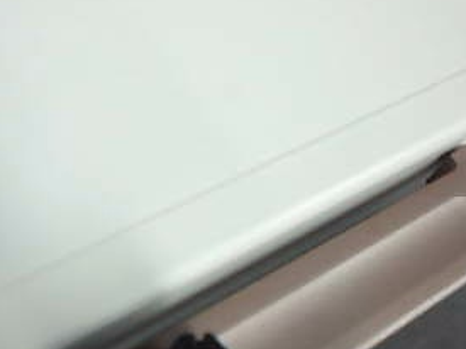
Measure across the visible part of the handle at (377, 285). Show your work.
Physical span ~ 2.2 cm
Endpoints: (344, 232), (403, 325)
Apparent span = sqrt((403 - 344)**2 + (325 - 232)**2) = 110 px
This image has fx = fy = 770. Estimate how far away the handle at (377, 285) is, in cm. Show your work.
Distance = focal length * physical span / apparent span = 770 * 2.2 / 110 = 15.4 cm
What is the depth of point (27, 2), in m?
0.14
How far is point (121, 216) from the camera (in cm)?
12.9
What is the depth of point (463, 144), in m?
0.17
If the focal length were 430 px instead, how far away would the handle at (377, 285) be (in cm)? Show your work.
Distance = focal length * physical span / apparent span = 430 * 2.2 / 110 = 8.6 cm
